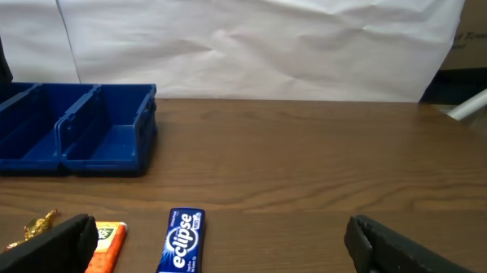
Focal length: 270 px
[request] Keeping the blue pack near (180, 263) still, would the gripper need to go left to be in line with it? True or false?
[reply] true
[request] In the wrist camera image, does the blue pack need to be moved right or left to be at the gold candy?
[reply] left
[request] If the gripper moves 10 cm forward, will its fingertips undershoot the blue pack? True or false?
[reply] false
